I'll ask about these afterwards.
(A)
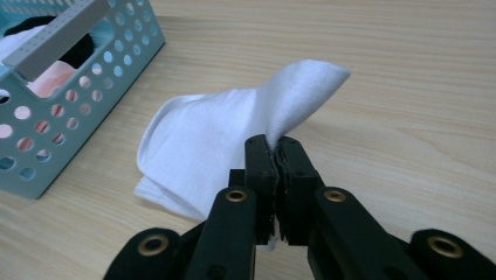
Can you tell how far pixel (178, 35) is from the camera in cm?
28.1
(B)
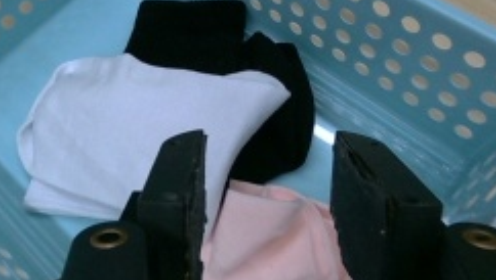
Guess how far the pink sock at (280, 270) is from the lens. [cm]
20.5
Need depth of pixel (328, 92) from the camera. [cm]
25.9
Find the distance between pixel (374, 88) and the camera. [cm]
24.7
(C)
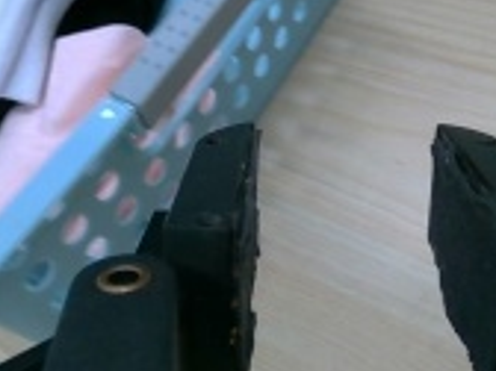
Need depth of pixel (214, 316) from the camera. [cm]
7.7
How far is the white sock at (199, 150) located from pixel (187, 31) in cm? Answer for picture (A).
17.0
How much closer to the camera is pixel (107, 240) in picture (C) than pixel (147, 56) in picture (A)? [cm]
5.7
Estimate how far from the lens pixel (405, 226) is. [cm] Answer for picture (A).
14.1
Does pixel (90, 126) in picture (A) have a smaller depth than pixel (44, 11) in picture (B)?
yes
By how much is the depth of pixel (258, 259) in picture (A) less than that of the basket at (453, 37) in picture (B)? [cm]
4.2
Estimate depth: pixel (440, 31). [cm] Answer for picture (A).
22.4
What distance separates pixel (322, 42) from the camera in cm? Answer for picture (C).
26.5
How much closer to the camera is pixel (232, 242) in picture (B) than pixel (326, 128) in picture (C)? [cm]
3.6
